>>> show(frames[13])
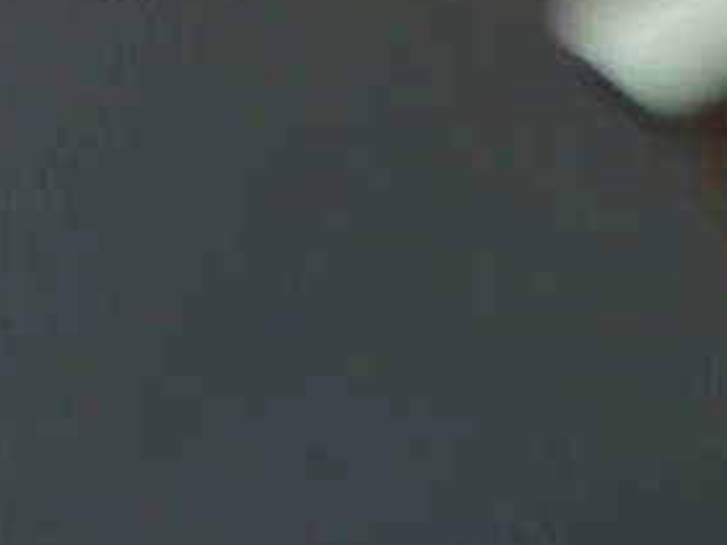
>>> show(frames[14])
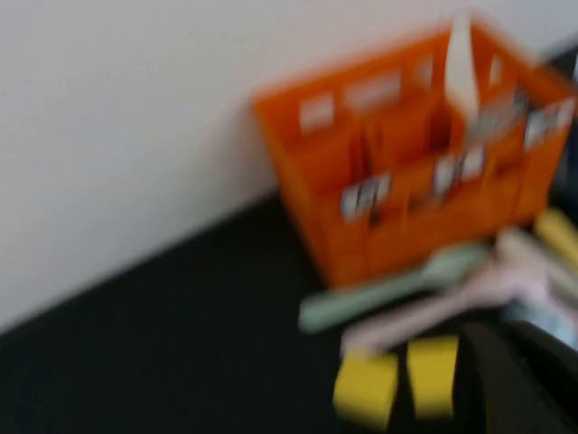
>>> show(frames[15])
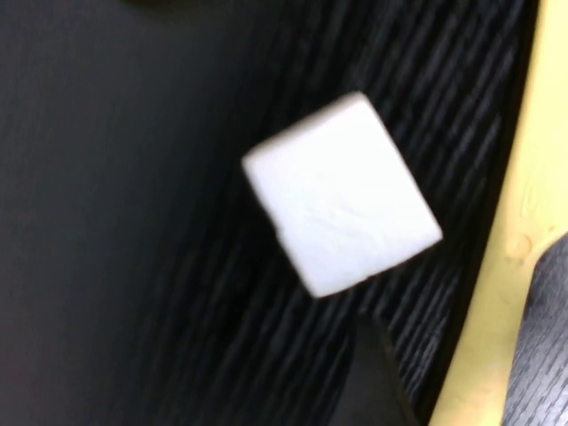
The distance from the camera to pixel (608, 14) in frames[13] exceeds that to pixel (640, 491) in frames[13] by 0.057 meters.
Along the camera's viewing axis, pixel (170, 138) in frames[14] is 0.428 meters out.
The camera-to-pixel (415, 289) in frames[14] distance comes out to 0.418 meters.
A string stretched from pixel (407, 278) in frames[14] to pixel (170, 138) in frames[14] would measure 0.215 meters.
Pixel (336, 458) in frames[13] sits 0.326 meters from the camera.
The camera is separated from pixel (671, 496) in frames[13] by 0.302 meters.
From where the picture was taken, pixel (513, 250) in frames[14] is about 0.418 meters away.
